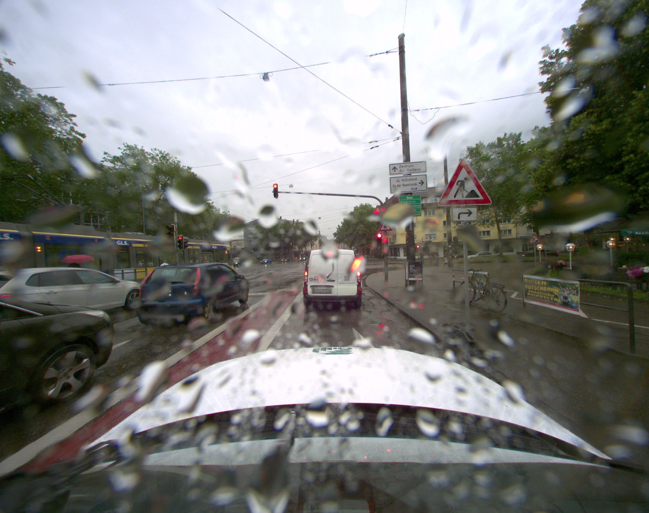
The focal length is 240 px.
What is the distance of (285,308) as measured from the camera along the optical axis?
6.98 m

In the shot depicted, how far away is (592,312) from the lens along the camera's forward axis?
723 cm

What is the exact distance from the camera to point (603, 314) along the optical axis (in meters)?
6.91

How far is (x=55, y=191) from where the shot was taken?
27.9 meters

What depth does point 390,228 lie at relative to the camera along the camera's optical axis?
14750 millimetres

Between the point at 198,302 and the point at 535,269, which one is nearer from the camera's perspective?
the point at 198,302

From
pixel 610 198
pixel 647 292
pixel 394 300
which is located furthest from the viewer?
pixel 610 198

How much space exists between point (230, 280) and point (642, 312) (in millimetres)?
12230

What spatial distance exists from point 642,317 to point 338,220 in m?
8.90

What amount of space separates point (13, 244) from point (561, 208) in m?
28.0

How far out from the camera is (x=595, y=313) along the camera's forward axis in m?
7.23

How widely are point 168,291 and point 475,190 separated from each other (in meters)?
6.46

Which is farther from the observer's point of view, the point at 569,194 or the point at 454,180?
the point at 569,194

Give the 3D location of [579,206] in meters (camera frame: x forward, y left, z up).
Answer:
(14.97, -15.44, 2.97)

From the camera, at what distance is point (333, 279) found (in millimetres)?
6896

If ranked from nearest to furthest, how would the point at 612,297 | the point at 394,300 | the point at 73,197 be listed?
the point at 394,300, the point at 612,297, the point at 73,197

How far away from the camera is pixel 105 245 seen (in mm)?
13031

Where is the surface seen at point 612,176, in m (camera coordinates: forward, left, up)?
(12.32, -14.38, 3.95)

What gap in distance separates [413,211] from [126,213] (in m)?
39.3

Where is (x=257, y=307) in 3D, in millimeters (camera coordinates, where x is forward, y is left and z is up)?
(7514, 2226, -1595)

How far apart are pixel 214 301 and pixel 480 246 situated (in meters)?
58.6

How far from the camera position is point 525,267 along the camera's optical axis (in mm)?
23397

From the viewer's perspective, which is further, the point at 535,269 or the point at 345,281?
the point at 535,269
